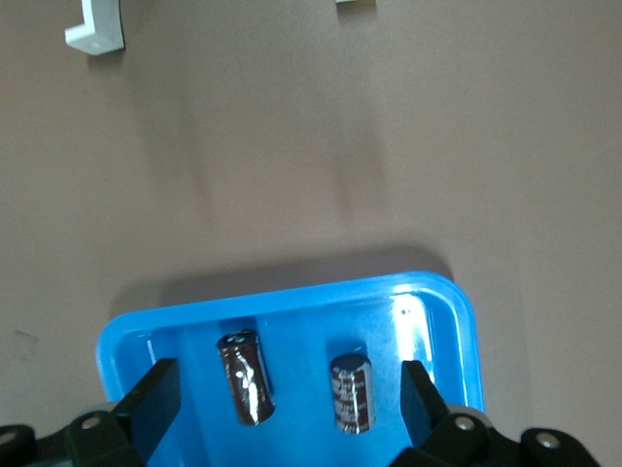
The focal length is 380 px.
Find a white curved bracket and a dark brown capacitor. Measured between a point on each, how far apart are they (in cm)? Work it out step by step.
White curved bracket: at (98, 36), depth ~ 23.9 cm
Dark brown capacitor: at (351, 370), depth ~ 25.6 cm
Offset in the image plane ~ 27.3 cm
Depth offset = 25.6 - 23.9 = 1.7 cm
Straight-line distance = sqrt(offset in the image plane**2 + depth offset**2) = sqrt(27.3**2 + 1.7**2) = 27.4 cm
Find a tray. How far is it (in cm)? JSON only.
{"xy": [394, 318], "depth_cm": 27.5}
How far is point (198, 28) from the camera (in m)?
0.253
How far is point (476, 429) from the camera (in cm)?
10.1
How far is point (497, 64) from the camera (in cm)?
24.1
